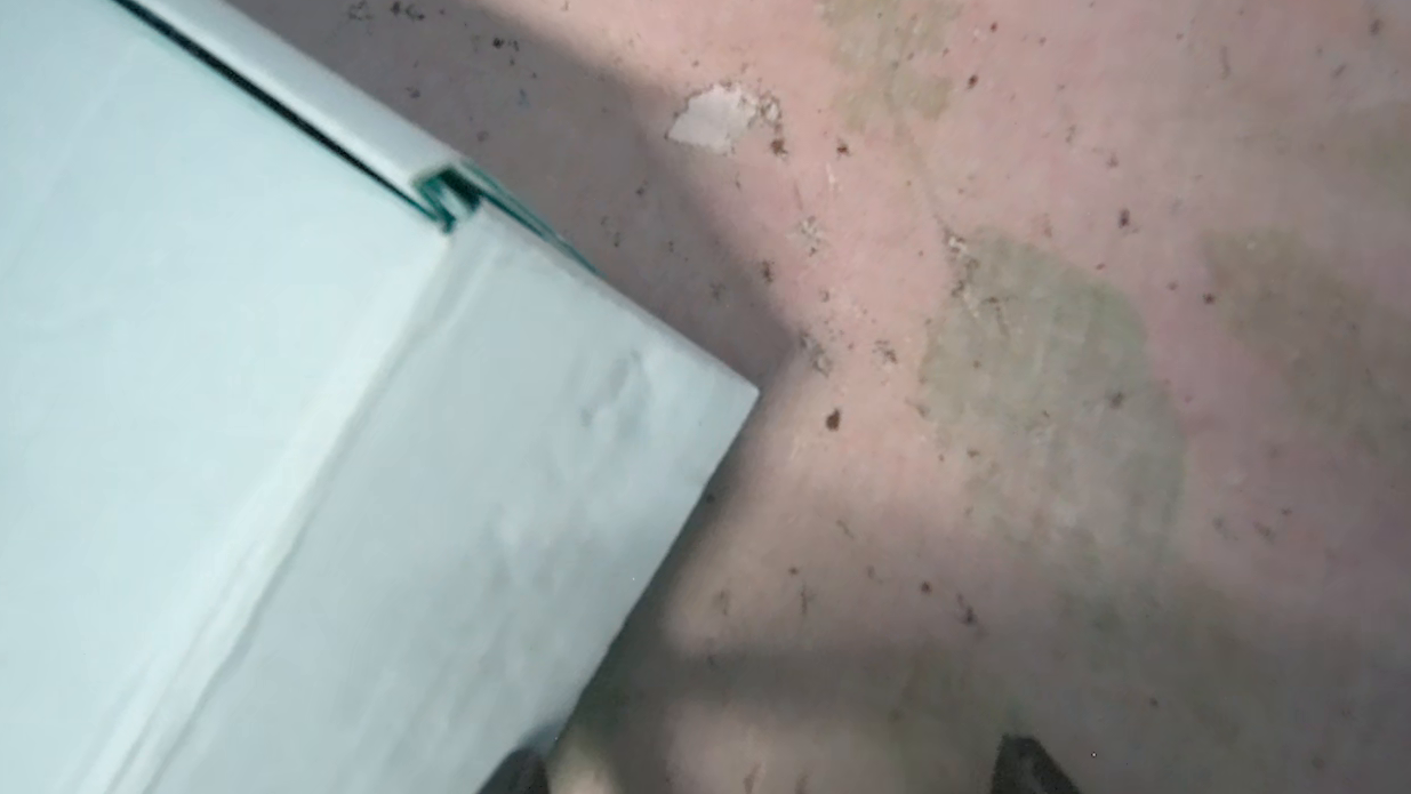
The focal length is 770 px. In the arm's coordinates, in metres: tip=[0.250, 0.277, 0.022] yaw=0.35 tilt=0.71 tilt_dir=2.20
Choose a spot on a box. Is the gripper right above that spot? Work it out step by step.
Box: pixel (186, 466)
Going straight down, the gripper lands at: (767, 762)
Error right in the image: about -0.056 m
Error up in the image: about 0.035 m
Image right, in the arm's axes = (cos(yaw), sin(yaw)) = (cos(0.35), sin(0.35)) = (0.939, 0.343)
Image up, in the arm's axes = (-sin(yaw), cos(yaw)) = (-0.343, 0.939)
Move = error right * image right + error up * image up = -0.056 * (0.939, 0.343) + 0.035 * (-0.343, 0.939) = (-0.065, 0.014) m
Goal = tip + move = (0.250, 0.277) + (-0.065, 0.014) = (0.185, 0.291) m
Distance to move = sqrt((-0.065)^2 + 0.014^2) = 0.066 m
Lined up (within 0.02 m)? 0.066 >= 0.02, so no
